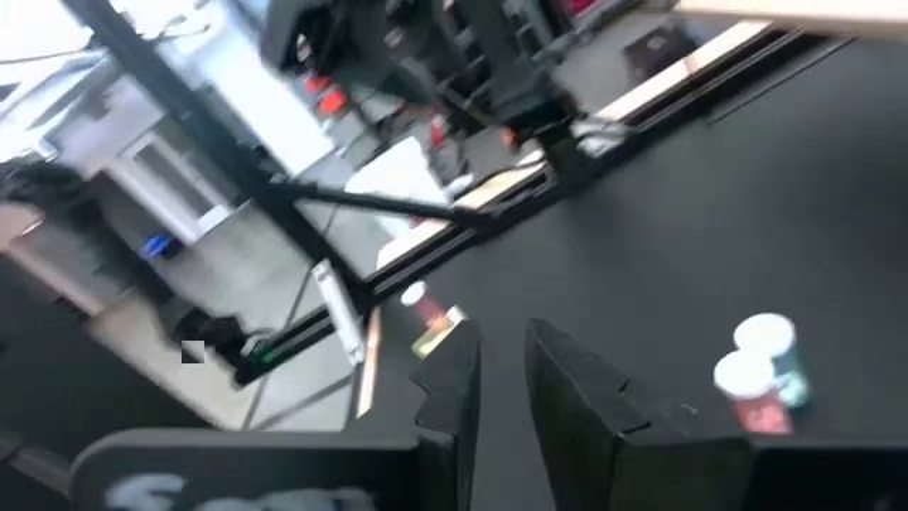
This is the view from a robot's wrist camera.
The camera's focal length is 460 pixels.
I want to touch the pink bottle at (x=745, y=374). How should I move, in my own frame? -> right: 14.5 centimetres; down: 8.9 centimetres; forward: 11.1 centimetres
